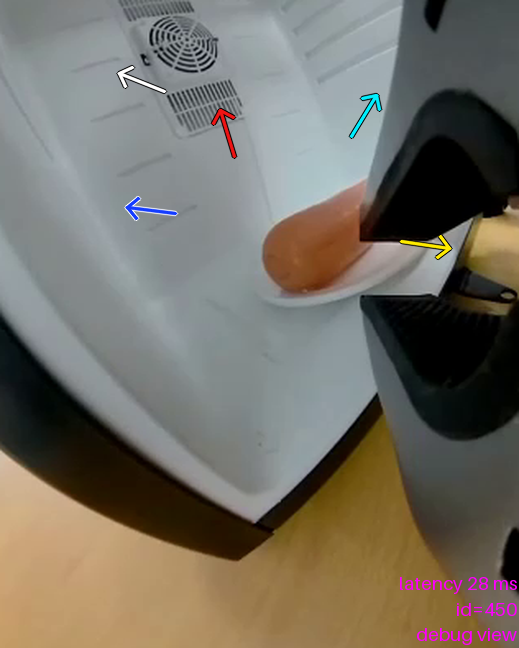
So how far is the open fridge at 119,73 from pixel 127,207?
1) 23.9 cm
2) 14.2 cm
2
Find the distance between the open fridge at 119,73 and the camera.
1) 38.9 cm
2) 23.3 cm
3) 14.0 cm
3
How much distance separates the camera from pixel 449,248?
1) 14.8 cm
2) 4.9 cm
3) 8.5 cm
1
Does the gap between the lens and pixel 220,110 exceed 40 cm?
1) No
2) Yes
1
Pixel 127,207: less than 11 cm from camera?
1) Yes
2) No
2
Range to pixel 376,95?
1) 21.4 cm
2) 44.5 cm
1
